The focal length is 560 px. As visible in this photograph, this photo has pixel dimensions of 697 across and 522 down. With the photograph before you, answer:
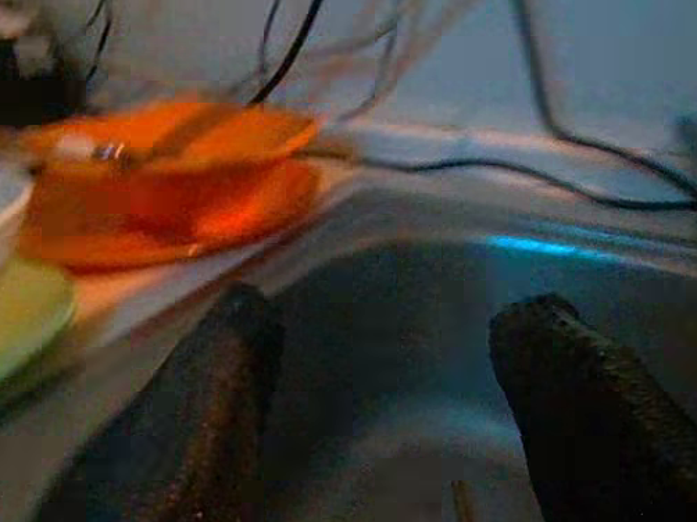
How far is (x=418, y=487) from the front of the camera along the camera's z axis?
38.5 cm

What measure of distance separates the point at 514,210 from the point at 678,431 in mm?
350

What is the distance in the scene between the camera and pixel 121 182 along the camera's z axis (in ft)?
1.038

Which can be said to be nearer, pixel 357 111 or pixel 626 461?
pixel 626 461

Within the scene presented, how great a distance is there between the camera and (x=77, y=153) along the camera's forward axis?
1.174ft

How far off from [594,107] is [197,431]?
15.53 inches

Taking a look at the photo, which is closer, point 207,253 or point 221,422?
point 221,422

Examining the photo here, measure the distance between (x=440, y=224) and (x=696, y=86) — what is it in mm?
181

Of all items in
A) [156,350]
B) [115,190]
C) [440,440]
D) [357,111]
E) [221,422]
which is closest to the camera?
[221,422]

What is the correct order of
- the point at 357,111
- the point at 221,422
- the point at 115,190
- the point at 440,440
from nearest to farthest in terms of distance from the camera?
1. the point at 221,422
2. the point at 115,190
3. the point at 440,440
4. the point at 357,111

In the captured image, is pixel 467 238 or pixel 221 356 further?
pixel 467 238

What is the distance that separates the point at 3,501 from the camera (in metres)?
0.180

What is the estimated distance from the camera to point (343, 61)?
1.530 feet

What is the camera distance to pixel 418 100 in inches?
17.92

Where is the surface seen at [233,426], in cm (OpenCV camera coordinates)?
(-1.4, 2.0, 6.7)

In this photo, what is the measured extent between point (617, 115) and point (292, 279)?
0.249m

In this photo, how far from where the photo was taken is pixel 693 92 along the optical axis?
354 mm

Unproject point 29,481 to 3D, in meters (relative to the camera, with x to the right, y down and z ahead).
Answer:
(-0.109, 0.075, 0.188)

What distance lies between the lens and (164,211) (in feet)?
1.140

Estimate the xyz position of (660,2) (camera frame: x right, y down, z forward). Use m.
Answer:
(0.191, -0.158, 0.343)

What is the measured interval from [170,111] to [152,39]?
0.157 metres

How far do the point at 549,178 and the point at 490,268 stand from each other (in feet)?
0.325

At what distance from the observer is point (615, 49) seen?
0.364 meters
